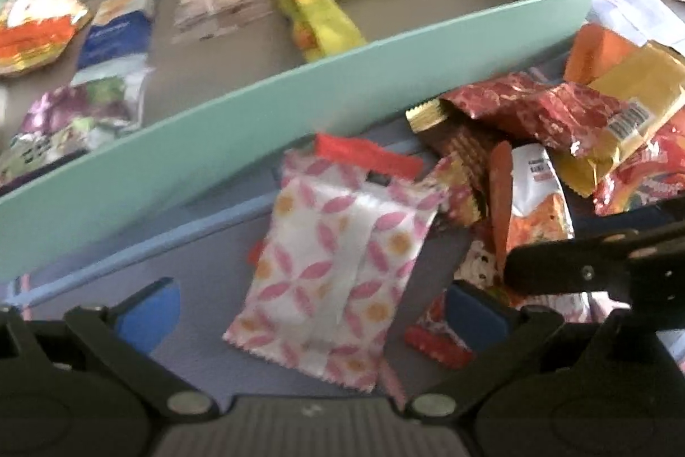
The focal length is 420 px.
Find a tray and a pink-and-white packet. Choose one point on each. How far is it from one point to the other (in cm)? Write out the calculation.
Tray: at (206, 136), depth: about 16.1 cm
Pink-and-white packet: at (335, 265), depth: about 15.0 cm
Gap in the image plane: about 7.0 cm
Depth gap = 16.1 - 15.0 = 1.1 cm
Straight-line distance = sqrt(gap in the image plane^2 + depth gap^2) = sqrt(7.0^2 + 1.1^2) = 7.1 cm
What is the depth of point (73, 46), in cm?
25.9
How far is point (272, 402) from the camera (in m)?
0.060
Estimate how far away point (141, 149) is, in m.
0.150
